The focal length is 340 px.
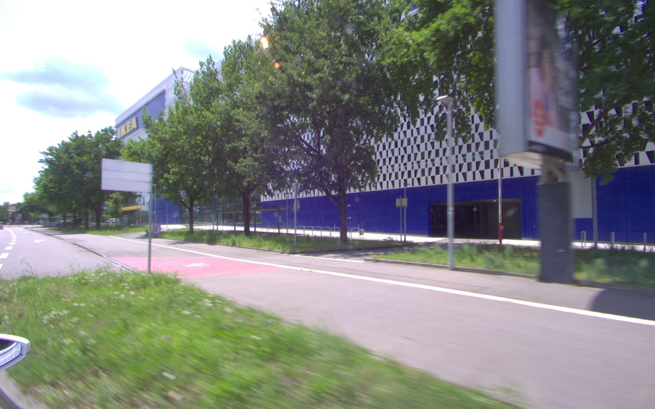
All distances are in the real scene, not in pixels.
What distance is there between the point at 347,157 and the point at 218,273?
8524 mm

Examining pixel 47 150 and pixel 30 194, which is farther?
pixel 30 194

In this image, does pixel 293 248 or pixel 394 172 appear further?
pixel 394 172

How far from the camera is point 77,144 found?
49.1m

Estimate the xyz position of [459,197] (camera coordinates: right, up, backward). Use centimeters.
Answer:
(1133, 54, -2881)

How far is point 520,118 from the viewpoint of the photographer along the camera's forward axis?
19.3 ft

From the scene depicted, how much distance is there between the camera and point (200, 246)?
19416mm

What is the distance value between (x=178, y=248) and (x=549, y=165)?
1753cm

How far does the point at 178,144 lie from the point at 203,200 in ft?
38.6

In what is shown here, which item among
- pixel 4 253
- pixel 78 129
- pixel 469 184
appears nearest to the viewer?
pixel 4 253

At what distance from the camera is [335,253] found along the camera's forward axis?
15.2 meters

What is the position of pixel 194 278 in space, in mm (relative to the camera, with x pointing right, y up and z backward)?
(-3673, -1965, -9269)

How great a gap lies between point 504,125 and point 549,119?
4.90 feet

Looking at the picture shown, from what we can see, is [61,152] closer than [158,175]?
No

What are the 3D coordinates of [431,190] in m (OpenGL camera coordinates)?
(9.50, 1.22, -30.65)

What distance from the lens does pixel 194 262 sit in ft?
41.2

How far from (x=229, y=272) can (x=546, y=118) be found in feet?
28.6

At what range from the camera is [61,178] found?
47.1 m

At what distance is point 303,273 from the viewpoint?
9.32 meters

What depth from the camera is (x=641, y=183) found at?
20876 millimetres

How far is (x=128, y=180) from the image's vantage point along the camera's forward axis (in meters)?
8.17

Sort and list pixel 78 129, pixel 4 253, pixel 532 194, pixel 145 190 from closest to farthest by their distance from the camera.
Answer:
pixel 145 190 < pixel 4 253 < pixel 532 194 < pixel 78 129

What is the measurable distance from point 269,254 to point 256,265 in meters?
3.37
